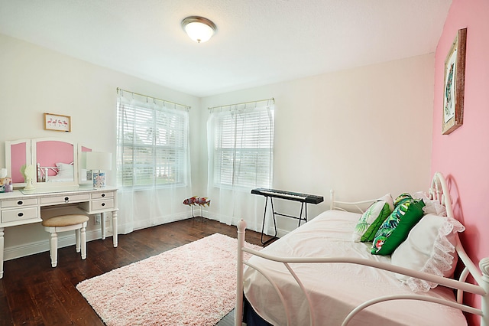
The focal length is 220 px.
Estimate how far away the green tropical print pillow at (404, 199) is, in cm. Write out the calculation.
Edge pixels: (393, 204), (411, 195)
Actual span ≈ 17.5 cm
Span in the image = √((411 − 393)² + (204 − 195)²) = 20 px
Distance from the camera = focal length × actual span ÷ span in the image = 220 × 17.5 ÷ 20 = 192.5 cm
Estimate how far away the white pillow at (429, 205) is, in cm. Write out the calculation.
Edge pixels: (411, 194), (446, 215)
Actual span ≈ 27.5 cm
Span in the image = √((446 − 411)² + (215 − 194)²) = 41 px
Distance from the camera = focal length × actual span ÷ span in the image = 220 × 27.5 ÷ 41 = 147.6 cm
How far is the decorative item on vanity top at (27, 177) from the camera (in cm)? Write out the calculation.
Edge pixels: (28, 163), (29, 190)
Actual span ≈ 31.1 cm
Span in the image = √((29 − 28)² + (190 − 163)²) = 27 px
Distance from the camera = focal length × actual span ÷ span in the image = 220 × 31.1 ÷ 27 = 253.4 cm
